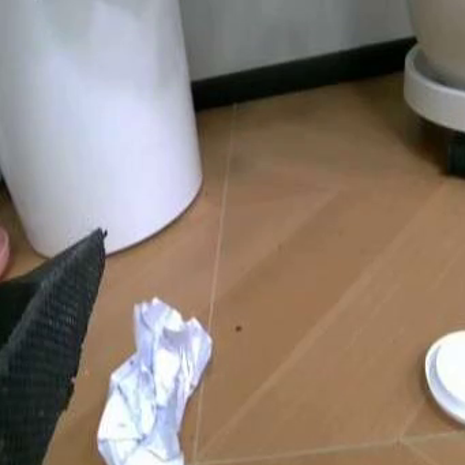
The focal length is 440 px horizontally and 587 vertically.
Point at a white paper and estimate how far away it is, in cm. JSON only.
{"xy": [152, 386], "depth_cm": 46.1}
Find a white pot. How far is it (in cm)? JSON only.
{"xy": [64, 19], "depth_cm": 58.6}
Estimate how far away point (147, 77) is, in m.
0.672
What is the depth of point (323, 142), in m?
0.898
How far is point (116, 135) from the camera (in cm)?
66.7
